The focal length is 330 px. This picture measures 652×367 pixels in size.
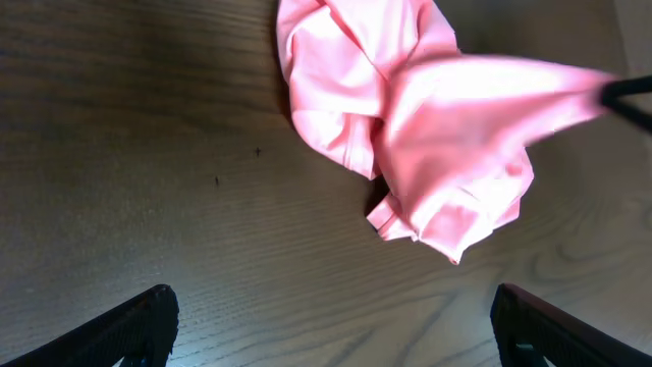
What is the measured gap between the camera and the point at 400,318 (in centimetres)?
30.2

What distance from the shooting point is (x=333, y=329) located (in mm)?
267

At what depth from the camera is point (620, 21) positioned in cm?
66.9

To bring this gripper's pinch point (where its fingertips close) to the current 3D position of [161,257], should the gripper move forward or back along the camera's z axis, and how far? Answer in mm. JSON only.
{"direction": "forward", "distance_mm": 116}

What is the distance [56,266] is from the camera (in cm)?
18.5

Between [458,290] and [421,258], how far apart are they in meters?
0.063

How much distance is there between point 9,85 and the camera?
184mm

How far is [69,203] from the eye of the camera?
0.627 feet

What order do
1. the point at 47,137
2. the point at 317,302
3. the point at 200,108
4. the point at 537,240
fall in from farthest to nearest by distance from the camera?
the point at 537,240 > the point at 317,302 > the point at 200,108 > the point at 47,137

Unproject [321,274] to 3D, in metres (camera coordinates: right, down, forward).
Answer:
(-0.006, 0.073, 0.267)

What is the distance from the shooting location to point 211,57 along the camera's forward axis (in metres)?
0.243

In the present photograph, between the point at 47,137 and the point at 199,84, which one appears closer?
the point at 47,137

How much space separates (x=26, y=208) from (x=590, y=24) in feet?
2.683

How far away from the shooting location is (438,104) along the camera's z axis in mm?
263

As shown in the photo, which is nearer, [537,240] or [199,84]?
[199,84]

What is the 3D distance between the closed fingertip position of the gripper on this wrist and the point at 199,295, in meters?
0.157

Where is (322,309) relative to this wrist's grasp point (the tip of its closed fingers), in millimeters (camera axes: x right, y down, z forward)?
(-4, 67, 169)

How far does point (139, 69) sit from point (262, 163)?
10.2 centimetres

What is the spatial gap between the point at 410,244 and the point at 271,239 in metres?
0.140

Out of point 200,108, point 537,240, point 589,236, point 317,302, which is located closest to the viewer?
point 200,108

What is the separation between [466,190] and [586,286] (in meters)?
0.378

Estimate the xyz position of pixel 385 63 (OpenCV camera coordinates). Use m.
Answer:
(0.044, -0.094, 0.258)

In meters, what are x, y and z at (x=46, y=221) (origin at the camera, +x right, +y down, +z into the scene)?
(-0.160, 0.021, 0.185)

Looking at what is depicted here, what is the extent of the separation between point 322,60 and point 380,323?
0.225 metres

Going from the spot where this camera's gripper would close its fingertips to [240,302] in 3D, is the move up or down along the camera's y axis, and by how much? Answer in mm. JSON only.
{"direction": "down", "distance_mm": 50}

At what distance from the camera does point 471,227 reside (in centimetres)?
26.2

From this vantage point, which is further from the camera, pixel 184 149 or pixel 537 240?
pixel 537 240
